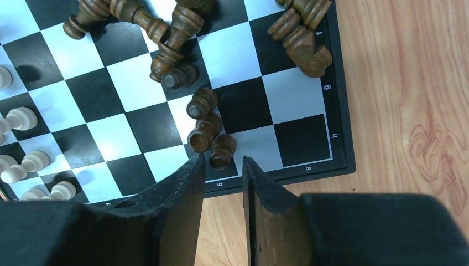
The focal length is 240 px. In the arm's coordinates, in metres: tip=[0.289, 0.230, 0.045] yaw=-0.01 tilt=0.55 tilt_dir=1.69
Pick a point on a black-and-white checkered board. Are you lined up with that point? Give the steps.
Black-and-white checkered board: at (114, 127)
Where the gripper would land: (222, 160)
Gap right in the picture ~ -0.079 m
Gap up in the picture ~ 0.015 m
Picture right, in the arm's axes = (cos(yaw), sin(yaw)) = (cos(-0.01), sin(-0.01)) = (1.000, -0.010)
Picture up, in the arm's axes = (-sin(yaw), cos(yaw)) = (0.010, 1.000)
Move = gap right * picture right + gap up * picture up = -0.079 * (1.000, -0.010) + 0.015 * (0.010, 1.000) = (-0.079, 0.016) m
Goal = tip + move = (0.289, 0.230) + (-0.079, 0.016) = (0.210, 0.246) m
Length of the move = sqrt((-0.079)**2 + 0.016**2) = 0.081 m
Lined up (within 0.02 m)? 0.081 >= 0.02, so no
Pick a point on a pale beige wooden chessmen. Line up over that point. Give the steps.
Pale beige wooden chessmen: at (36, 160)
Where the gripper would land: (222, 160)
Gap right in the picture ~ -0.143 m
Gap up in the picture ~ -0.011 m
Picture right, in the arm's axes = (cos(yaw), sin(yaw)) = (cos(-0.01), sin(-0.01)) = (1.000, -0.010)
Picture up, in the arm's axes = (-sin(yaw), cos(yaw)) = (0.010, 1.000)
Move = gap right * picture right + gap up * picture up = -0.143 * (1.000, -0.010) + (-0.011) * (0.010, 1.000) = (-0.143, -0.010) m
Goal = tip + move = (0.289, 0.230) + (-0.143, -0.010) = (0.146, 0.220) m
Length of the move = sqrt((-0.143)**2 + (-0.010)**2) = 0.143 m
Lined up before the move (within 0.02 m)? 0.143 >= 0.02, so no
